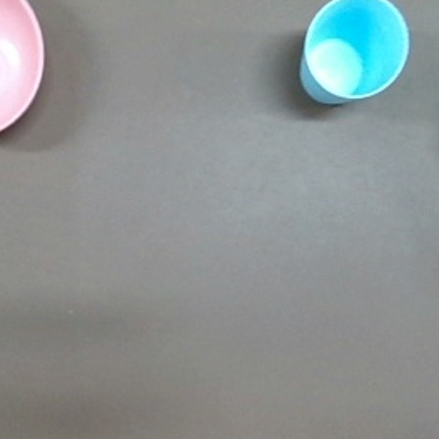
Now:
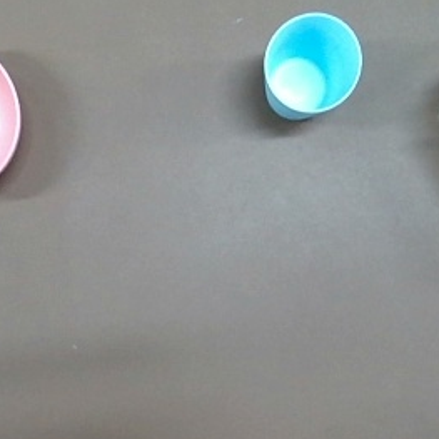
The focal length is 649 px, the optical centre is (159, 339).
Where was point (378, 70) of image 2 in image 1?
[418, 63]
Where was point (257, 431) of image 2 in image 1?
[248, 418]
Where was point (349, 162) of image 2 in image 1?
[376, 155]
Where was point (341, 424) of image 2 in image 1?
[333, 421]
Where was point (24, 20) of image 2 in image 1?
out of view
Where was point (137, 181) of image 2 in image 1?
[156, 147]
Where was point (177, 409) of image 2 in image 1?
[169, 387]
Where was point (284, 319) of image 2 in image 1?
[289, 308]
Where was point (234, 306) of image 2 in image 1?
[240, 289]
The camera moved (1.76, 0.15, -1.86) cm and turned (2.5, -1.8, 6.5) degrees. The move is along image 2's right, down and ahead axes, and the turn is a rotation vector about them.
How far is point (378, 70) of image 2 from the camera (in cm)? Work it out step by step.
In image 1: (418, 63)
Lens distortion: small
Corrected for the turn = (418, 63) rotated by (-2.5, 1.8, -6.5) degrees = (406, 64)
Disparity in x = 406 - 378 = 28 px
Pixels from centre = 406 - 159 = 247 px
Depth = (focal length · move right - pixels from centre · move ahead) / disparity = (649 · 1.76 - 247 · (-1.86)) / 28 = (1142.24 - (-459.42)) / 28 = 1601.66 / 28 = 57.2 cm
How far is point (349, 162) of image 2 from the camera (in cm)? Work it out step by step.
In image 1: (376, 155)
Lens distortion: small
Corrected for the turn = (376, 155) rotated by (-2.5, 1.8, -6.5) degrees = (375, 159)
Disparity in x = 375 - 349 = 26 px
Pixels from centre = 375 - 159 = 216 px
Depth = (focal length · move right - pixels from centre · move ahead) / disparity = (649 · 1.76 - 216 · (-1.86)) / 26 = (1142.24 - (-401.76)) / 26 = 1544 / 26 = 59.4 cm
